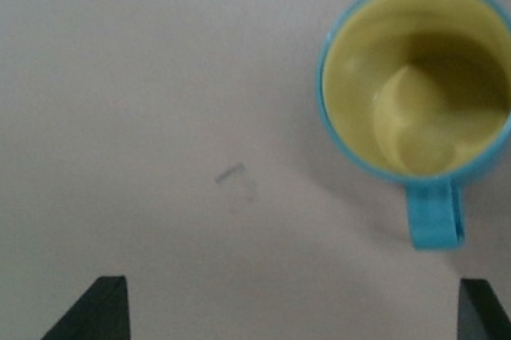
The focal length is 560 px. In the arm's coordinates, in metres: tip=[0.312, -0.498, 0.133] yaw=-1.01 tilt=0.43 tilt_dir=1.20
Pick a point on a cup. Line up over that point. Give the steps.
Cup: pixel (421, 64)
Where the gripper would land: (382, 280)
Error right in the picture ~ 0.028 m
Error up in the picture ~ 0.116 m
Picture right, in the arm's axes = (cos(yaw), sin(yaw)) = (cos(-1.01), sin(-1.01)) = (0.532, -0.847)
Picture up, in the arm's axes = (-sin(yaw), cos(yaw)) = (0.847, 0.532)
Move = error right * picture right + error up * picture up = 0.028 * (0.532, -0.847) + 0.116 * (0.847, 0.532) = (0.113, 0.038) m
Target = tip + move = (0.312, -0.498) + (0.113, 0.038) = (0.425, -0.460) m
Distance to move = sqrt(0.113**2 + 0.038**2) = 0.119 m
Lined up before the move (within 0.02 m)? 0.119 >= 0.02, so no
